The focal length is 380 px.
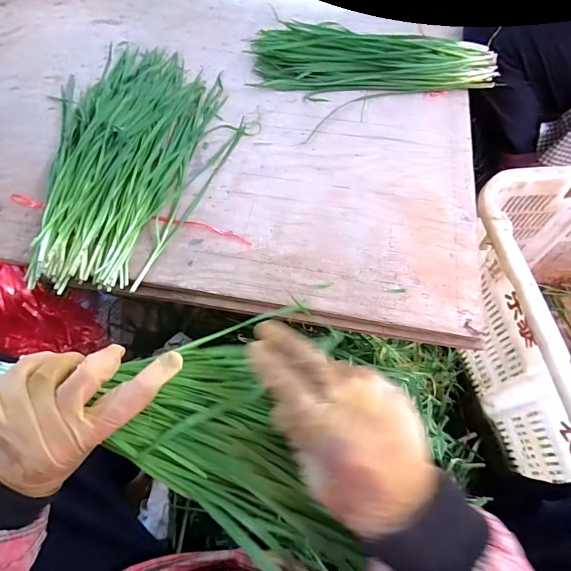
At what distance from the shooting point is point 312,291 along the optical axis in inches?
18.65

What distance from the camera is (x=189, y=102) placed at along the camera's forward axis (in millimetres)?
634

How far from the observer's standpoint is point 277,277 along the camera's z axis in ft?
1.581

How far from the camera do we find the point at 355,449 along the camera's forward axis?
8.38 inches

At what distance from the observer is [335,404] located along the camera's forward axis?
0.227 m

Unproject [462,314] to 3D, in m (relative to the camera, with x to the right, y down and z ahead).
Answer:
(0.216, 0.036, 0.462)

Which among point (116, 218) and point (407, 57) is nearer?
point (116, 218)

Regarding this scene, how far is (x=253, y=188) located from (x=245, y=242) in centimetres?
9.6

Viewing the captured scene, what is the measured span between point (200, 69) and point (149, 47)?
113 mm

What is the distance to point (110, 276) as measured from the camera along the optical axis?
0.455 metres

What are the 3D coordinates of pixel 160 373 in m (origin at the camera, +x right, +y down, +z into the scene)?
(-0.090, 0.063, 0.271)

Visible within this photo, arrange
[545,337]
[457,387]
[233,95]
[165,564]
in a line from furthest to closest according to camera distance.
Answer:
[457,387], [233,95], [545,337], [165,564]

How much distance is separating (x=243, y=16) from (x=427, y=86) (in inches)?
15.73

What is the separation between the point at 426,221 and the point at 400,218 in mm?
35

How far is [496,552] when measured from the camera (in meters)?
0.214

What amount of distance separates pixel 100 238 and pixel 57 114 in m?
0.290

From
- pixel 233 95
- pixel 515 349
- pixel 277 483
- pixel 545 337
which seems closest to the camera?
pixel 277 483

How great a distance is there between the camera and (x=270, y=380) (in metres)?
0.238

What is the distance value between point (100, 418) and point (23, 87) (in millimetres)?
676

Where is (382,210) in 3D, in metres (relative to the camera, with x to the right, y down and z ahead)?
(0.137, -0.106, 0.532)

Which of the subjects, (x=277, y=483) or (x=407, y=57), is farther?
(x=407, y=57)

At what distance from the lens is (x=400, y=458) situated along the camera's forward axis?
0.219 metres

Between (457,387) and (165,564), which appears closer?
(165,564)
